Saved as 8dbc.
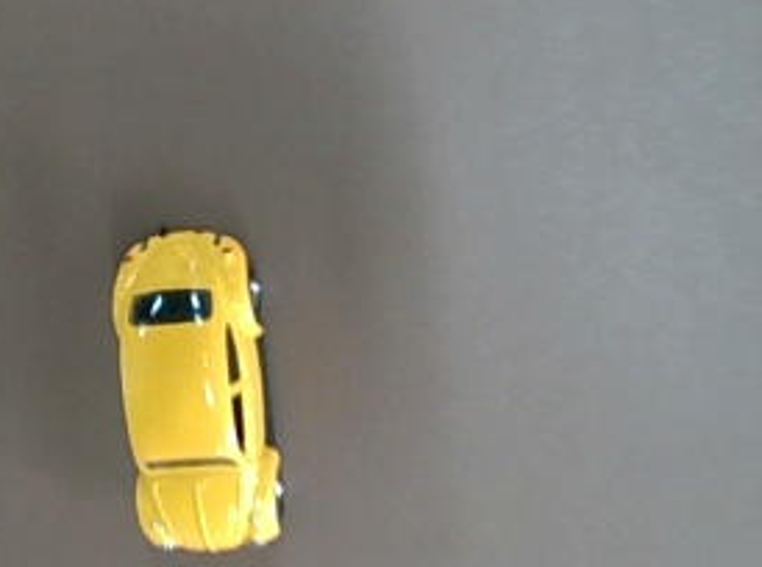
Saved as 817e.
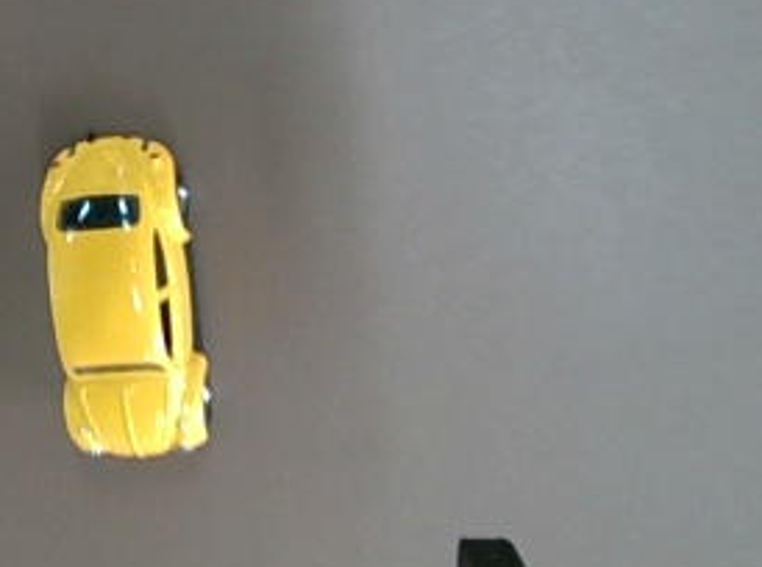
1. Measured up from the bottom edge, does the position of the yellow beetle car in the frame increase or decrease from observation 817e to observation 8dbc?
decrease
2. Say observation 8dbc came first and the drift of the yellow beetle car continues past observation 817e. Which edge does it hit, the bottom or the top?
the top
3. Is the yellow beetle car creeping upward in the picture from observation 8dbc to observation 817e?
yes
